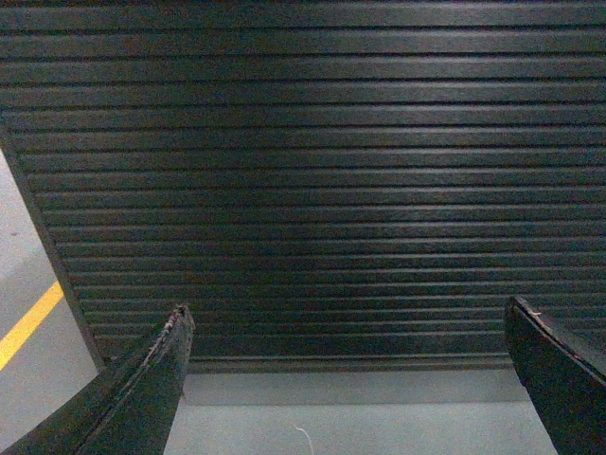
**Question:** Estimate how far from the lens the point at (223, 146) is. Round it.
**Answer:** 16 in.

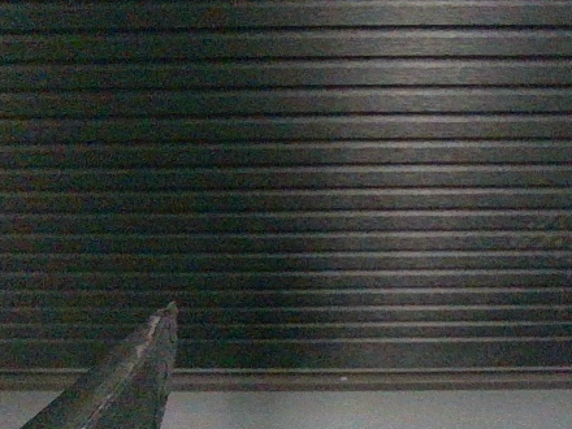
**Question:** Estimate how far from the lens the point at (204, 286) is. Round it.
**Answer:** 20 in.

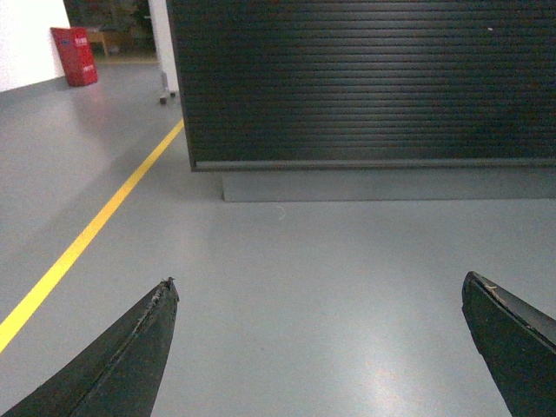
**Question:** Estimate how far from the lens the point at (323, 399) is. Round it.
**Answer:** 27 in.

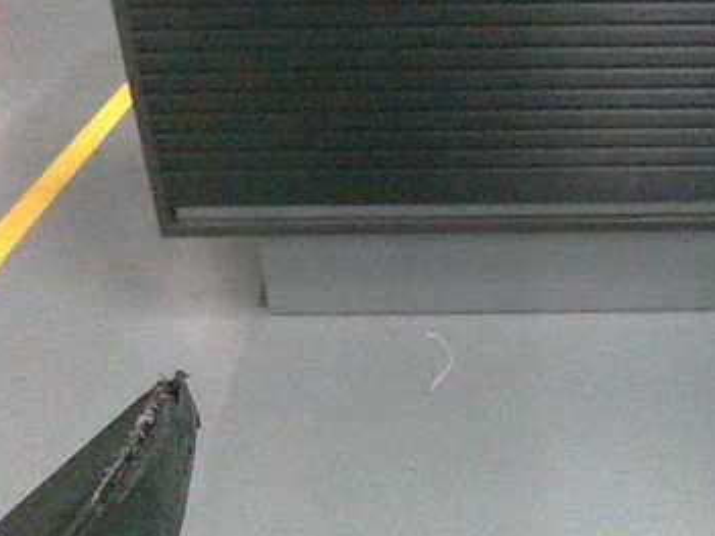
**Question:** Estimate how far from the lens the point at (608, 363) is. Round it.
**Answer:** 37 in.

